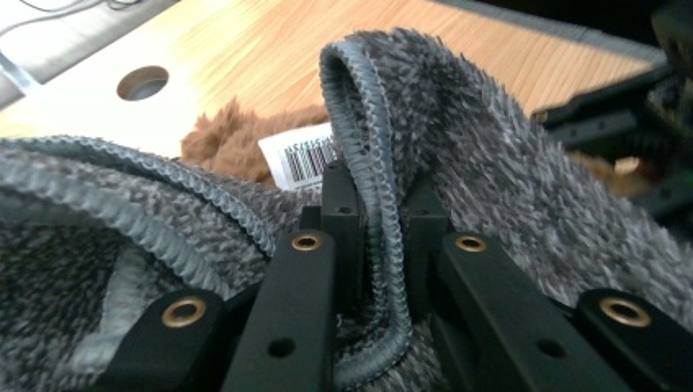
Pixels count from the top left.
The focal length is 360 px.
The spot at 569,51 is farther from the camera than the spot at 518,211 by 20.3 cm.
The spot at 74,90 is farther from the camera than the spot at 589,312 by 27.3 cm.
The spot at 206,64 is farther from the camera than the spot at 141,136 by 4.7 cm.
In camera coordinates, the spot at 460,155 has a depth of 11.1 cm.
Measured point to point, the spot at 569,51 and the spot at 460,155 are 27.8 cm apart.
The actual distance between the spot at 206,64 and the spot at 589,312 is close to 36.3 cm.
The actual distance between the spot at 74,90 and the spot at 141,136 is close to 10.9 cm.
